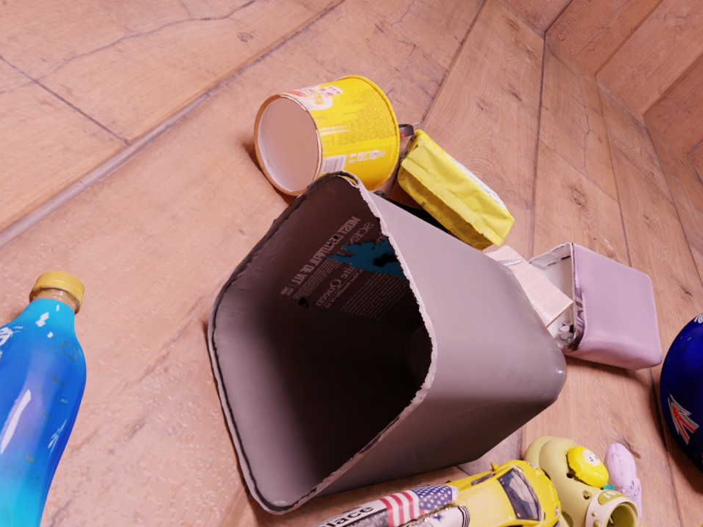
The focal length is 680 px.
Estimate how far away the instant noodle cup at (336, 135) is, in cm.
75.6
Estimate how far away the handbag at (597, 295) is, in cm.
93.9
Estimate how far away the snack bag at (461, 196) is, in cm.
90.6
